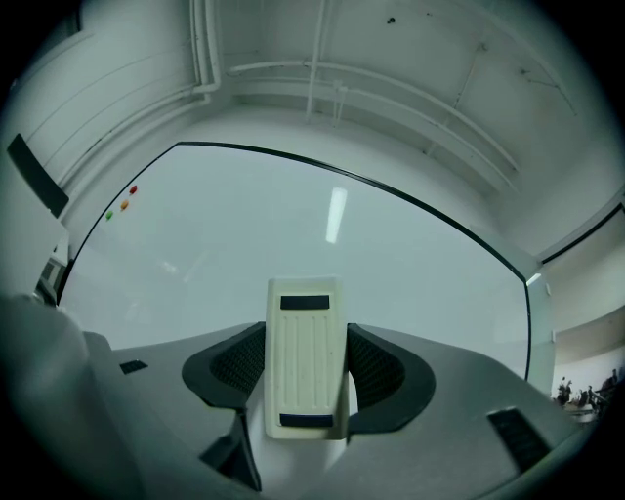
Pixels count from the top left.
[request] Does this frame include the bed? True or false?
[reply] False.
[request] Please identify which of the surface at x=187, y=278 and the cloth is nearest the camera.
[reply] I don't see any cloth in this image.
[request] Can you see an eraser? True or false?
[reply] True.
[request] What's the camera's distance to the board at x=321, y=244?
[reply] 0.182 m.
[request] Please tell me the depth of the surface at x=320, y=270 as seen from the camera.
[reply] 0.166 m.
